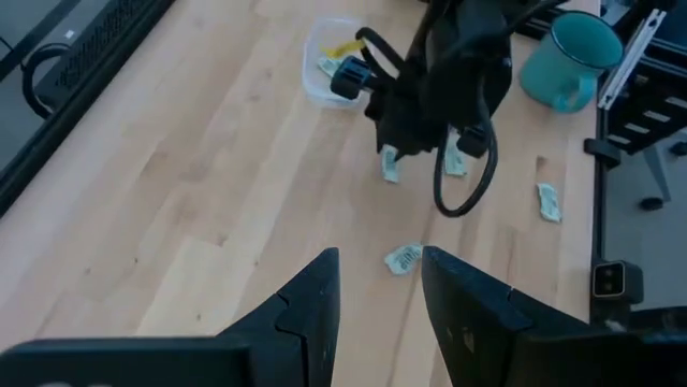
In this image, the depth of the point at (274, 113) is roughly 0.499 m.
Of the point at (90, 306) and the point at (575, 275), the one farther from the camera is the point at (575, 275).
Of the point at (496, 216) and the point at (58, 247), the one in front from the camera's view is the point at (58, 247).
